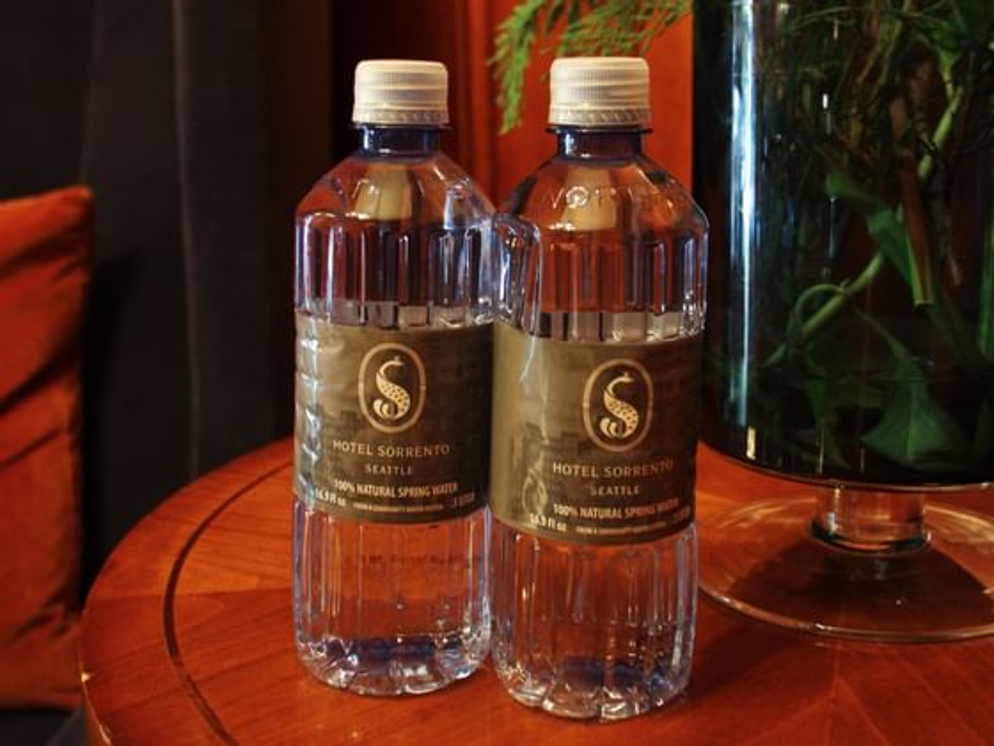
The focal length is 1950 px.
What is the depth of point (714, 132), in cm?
70.5
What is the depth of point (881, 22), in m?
0.639
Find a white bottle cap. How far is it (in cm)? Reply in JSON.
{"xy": [599, 91], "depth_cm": 58.5}
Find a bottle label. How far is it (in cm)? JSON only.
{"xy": [593, 437], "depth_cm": 59.6}
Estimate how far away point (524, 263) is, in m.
0.634
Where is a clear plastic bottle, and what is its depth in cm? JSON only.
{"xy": [597, 409], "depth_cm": 59.4}
